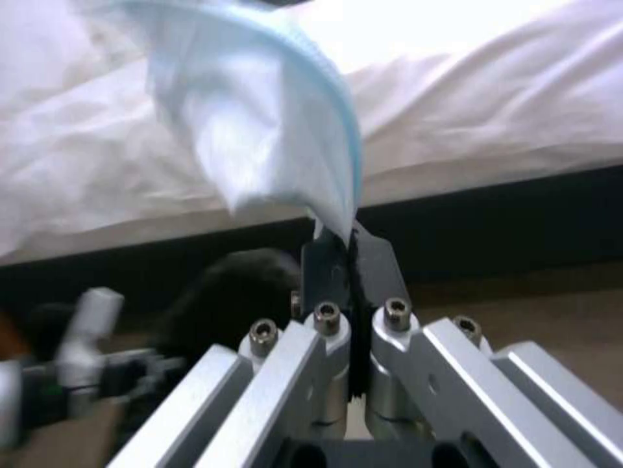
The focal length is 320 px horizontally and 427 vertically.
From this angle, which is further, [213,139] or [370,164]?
[370,164]

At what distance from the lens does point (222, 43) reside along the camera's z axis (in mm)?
112

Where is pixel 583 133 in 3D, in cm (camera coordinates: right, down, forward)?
(38.3, -10.4, 44.1)

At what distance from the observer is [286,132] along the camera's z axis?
112mm

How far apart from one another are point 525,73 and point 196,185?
1.835 feet

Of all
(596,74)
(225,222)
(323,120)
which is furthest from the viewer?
(225,222)

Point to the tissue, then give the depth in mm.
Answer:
(259, 130), 114 mm

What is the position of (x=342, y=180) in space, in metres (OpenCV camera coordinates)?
(0.012, -0.015, 0.123)

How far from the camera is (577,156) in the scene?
1.504 feet

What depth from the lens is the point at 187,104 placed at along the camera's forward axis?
0.403 feet

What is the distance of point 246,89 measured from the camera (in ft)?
0.369

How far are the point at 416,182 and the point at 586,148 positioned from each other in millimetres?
236

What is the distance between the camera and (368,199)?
1.843 feet

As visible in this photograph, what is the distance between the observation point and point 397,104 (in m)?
0.484

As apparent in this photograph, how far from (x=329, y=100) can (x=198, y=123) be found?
51 mm

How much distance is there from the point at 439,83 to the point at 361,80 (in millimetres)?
115

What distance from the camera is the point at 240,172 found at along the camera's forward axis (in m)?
0.116

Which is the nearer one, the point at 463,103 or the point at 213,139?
the point at 213,139
